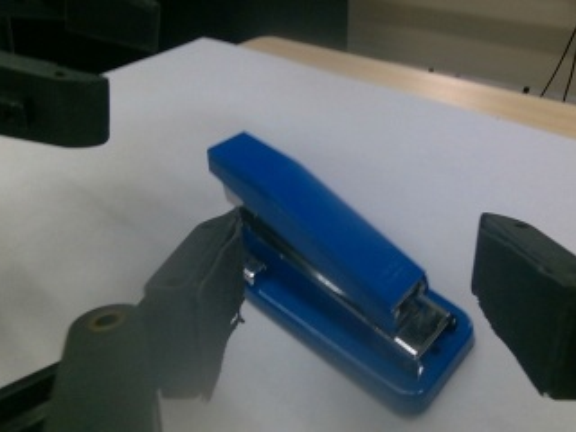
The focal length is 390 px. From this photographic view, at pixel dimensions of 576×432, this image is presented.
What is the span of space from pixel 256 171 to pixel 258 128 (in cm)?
15.6

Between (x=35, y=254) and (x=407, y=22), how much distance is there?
1394 millimetres

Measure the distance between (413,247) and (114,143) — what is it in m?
0.253

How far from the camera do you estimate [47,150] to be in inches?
12.99

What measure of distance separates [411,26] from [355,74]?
1.075m

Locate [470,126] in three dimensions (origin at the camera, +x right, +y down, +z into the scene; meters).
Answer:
(0.135, -0.066, 0.278)

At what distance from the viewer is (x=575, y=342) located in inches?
2.51

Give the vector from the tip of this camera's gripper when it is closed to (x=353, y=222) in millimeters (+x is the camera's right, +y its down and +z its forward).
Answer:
(7, -4, 41)

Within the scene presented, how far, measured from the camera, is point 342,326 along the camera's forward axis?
15.6 cm

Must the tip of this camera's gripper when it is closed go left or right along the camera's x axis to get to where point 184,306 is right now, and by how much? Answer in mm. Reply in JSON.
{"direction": "left", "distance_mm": 36}

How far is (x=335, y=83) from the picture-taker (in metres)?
0.364

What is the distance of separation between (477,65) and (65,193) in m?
1.312

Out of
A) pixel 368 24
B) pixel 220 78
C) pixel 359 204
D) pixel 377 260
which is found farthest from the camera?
pixel 368 24

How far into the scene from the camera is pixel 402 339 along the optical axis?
0.140 metres

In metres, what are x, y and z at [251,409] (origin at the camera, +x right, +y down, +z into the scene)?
(-0.014, 0.073, 0.148)

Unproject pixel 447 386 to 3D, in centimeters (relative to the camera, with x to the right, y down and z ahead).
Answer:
(6.0, 6.5, 14.3)

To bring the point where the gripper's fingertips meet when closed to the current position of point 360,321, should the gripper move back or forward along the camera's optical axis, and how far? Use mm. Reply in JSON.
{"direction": "forward", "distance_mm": 38}

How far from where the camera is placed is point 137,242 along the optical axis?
23.0cm

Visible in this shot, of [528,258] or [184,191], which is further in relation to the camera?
[184,191]

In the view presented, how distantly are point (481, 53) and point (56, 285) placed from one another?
135.0cm

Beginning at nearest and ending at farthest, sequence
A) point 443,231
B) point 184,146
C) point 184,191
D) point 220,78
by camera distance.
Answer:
point 443,231, point 184,191, point 184,146, point 220,78

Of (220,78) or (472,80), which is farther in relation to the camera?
(472,80)

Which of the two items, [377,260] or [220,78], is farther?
[220,78]

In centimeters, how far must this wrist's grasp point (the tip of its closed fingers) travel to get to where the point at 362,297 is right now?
4.0

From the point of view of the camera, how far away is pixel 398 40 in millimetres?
1365

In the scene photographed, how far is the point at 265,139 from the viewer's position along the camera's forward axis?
30.1 centimetres

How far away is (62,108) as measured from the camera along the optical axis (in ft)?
0.369
